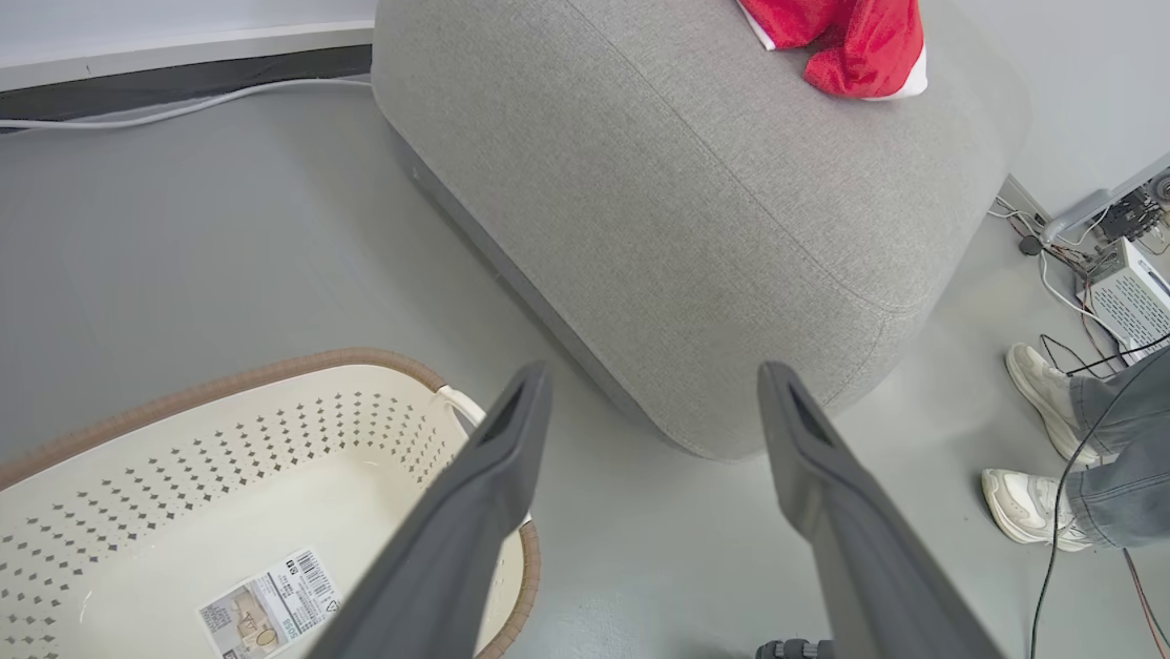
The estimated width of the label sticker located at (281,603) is 0.056 m.
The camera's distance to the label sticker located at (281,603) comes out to 0.385 m.
